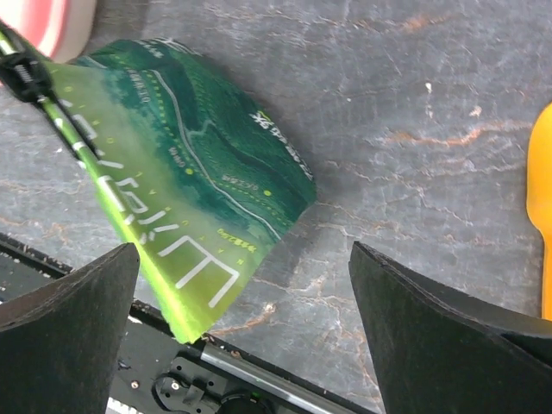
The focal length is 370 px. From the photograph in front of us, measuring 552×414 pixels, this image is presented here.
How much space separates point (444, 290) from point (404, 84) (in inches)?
11.48

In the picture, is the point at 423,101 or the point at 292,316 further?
the point at 292,316

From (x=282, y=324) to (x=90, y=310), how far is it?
32.4cm

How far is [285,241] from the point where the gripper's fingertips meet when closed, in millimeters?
239

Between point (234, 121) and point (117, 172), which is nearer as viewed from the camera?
point (117, 172)

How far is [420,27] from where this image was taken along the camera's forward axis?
0.340m

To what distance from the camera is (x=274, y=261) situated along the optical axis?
1.283ft

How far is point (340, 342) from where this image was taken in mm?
401

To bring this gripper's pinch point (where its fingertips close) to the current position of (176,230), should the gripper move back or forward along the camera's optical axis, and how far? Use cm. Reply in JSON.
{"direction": "forward", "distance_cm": 5.9}

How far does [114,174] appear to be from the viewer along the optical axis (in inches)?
7.68

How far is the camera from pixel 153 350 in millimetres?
423

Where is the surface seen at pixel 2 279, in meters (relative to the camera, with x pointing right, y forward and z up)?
(-0.335, 0.426, -0.089)

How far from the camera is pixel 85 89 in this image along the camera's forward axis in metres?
0.211

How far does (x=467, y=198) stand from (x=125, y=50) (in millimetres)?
323

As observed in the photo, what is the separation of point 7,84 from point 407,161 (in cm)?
31.9

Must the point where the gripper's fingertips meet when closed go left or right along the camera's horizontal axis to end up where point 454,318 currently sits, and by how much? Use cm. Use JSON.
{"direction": "right", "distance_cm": 5.1}

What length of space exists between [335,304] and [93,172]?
0.286 meters

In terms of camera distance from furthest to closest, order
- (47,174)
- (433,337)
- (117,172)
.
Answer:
(47,174)
(117,172)
(433,337)

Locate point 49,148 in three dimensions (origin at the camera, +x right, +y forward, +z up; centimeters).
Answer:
(-25.1, 39.2, 6.5)

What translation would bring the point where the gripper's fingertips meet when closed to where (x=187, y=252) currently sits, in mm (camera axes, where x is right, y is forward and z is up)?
(-36, 55, -7)

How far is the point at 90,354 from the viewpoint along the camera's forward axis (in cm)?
10.0

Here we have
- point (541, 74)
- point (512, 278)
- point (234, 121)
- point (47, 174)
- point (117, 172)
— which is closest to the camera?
point (117, 172)

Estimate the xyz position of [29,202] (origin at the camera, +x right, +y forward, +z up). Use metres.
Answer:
(-0.285, 0.407, 0.005)

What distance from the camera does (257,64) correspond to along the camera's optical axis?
1.172 feet

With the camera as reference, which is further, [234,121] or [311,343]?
[311,343]

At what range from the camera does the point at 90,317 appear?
0.100 meters

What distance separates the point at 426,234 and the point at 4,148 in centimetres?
46.4
